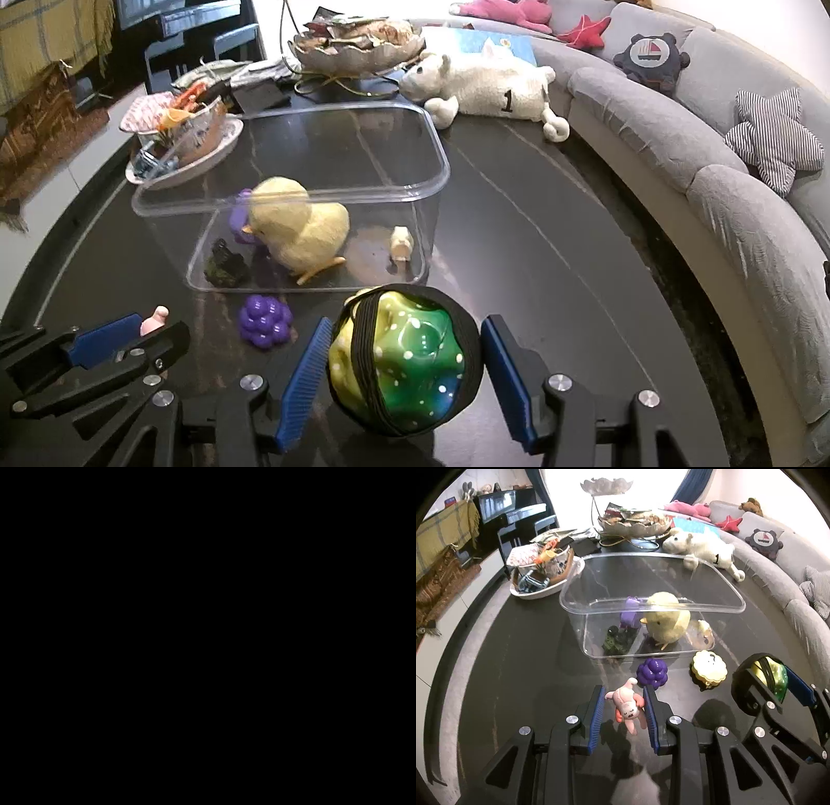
[INFO] camera-to-purple grape toy located at (652, 673) distance: 18.6 centimeters.
[INFO] farther of the metal tiered bowl located at (633, 523) and the yellow flower-shaped toy located at (708, 670): The metal tiered bowl.
[INFO] camera-to-yellow chick located at (665, 620) distance: 18.0 centimeters.
[INFO] depth of the white plush animal located at (700, 549): 39.6 centimeters.
